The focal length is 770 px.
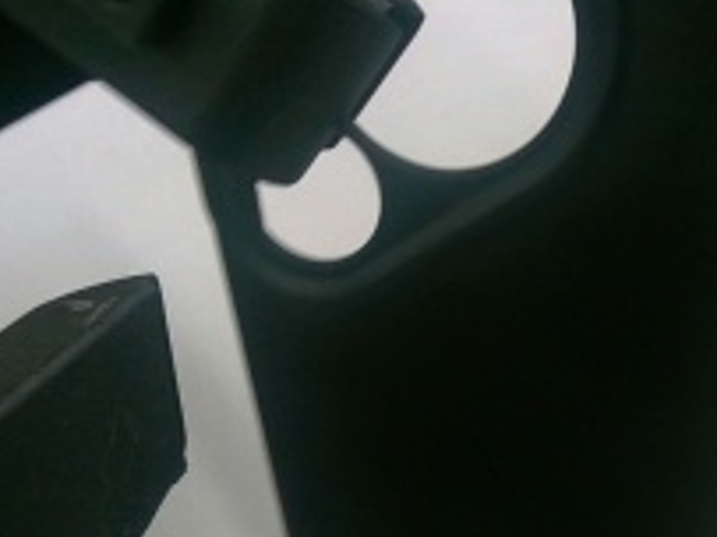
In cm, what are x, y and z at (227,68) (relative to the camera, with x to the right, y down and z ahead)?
(-1.2, -2.0, 8.0)

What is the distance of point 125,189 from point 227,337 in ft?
0.380

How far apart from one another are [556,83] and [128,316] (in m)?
0.296

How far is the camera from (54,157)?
417 mm

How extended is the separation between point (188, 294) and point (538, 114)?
0.165 meters

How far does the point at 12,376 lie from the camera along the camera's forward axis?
72 millimetres

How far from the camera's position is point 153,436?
0.283ft

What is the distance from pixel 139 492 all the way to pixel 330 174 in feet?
0.889

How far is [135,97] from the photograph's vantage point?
8.4 centimetres

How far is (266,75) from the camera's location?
0.265 feet

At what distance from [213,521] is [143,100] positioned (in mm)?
197

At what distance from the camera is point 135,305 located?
3.34 inches

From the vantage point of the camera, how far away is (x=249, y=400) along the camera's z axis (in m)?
0.280

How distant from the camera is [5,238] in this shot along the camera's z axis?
38.4cm

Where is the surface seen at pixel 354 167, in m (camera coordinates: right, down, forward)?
(0.000, -0.044, 0.345)

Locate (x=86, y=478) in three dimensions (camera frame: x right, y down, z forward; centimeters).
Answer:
(-2.5, 2.0, 7.7)

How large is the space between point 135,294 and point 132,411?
0.012 m

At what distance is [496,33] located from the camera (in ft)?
1.247
